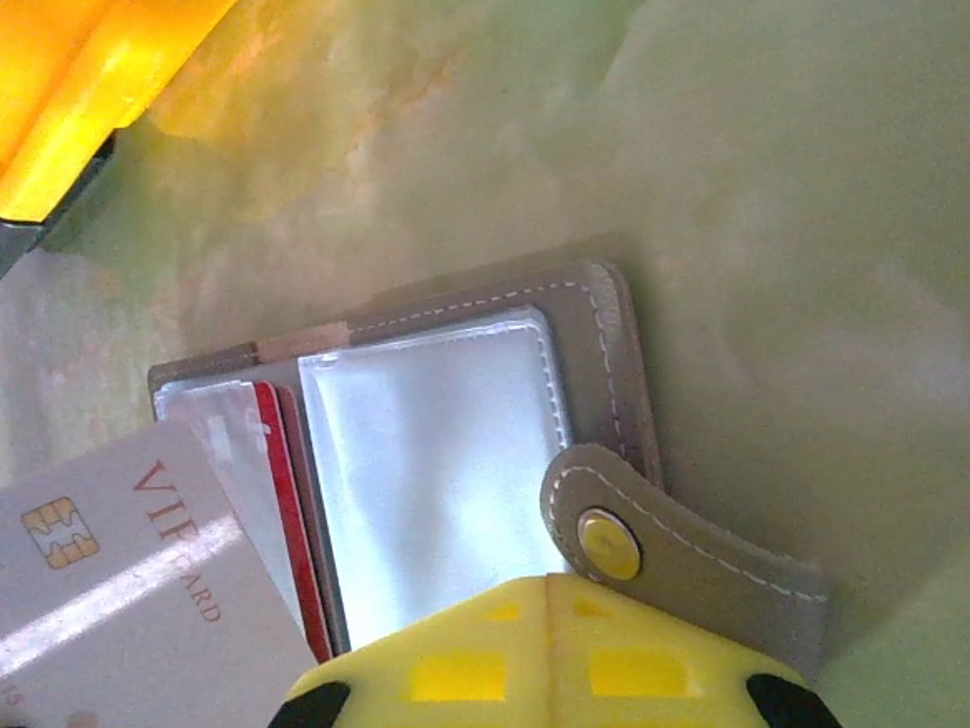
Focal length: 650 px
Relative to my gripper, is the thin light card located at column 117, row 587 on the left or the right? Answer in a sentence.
With the gripper as reference, the thin light card located at column 117, row 587 sits to the left.
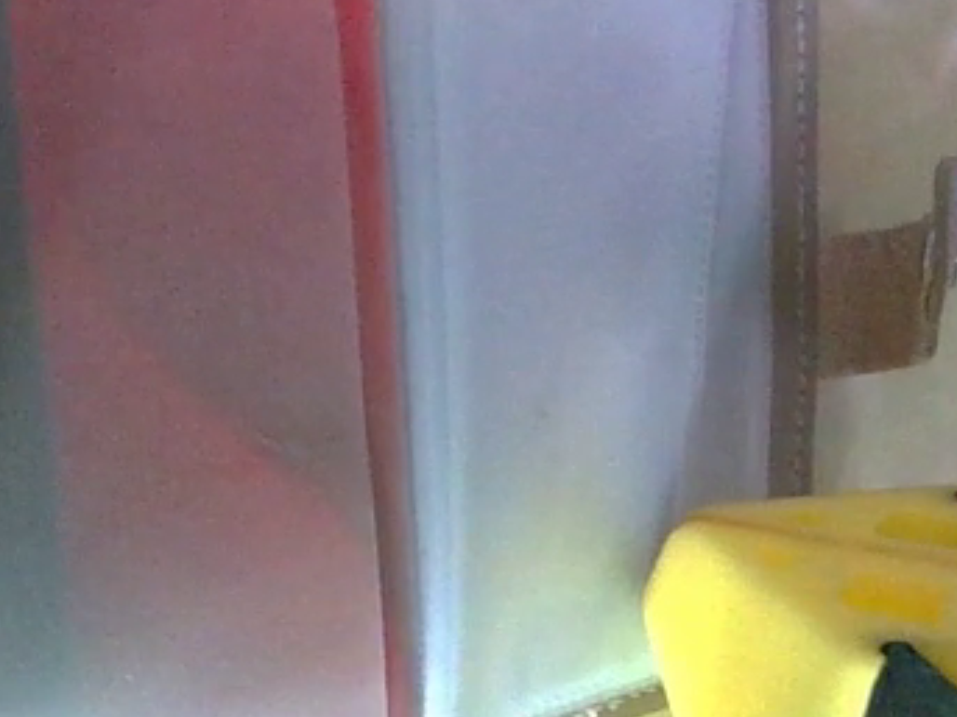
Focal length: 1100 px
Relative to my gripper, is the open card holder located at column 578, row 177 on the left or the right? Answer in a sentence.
With the gripper as reference, the open card holder located at column 578, row 177 sits to the right.
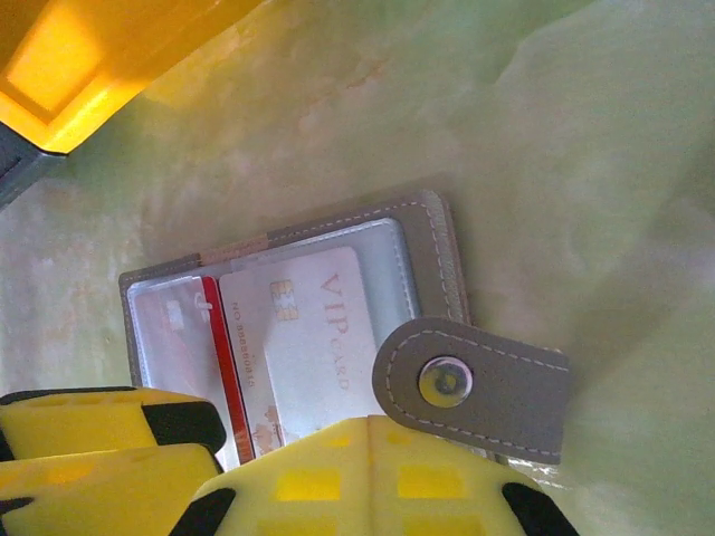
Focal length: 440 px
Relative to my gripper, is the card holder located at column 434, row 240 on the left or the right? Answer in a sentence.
With the gripper as reference, the card holder located at column 434, row 240 sits to the right.
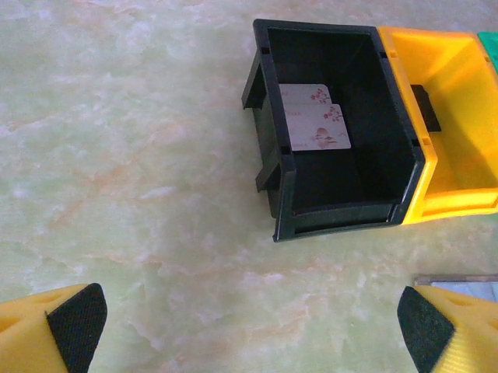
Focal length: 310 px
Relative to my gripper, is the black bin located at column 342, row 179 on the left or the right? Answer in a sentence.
With the gripper as reference, the black bin located at column 342, row 179 sits to the right.
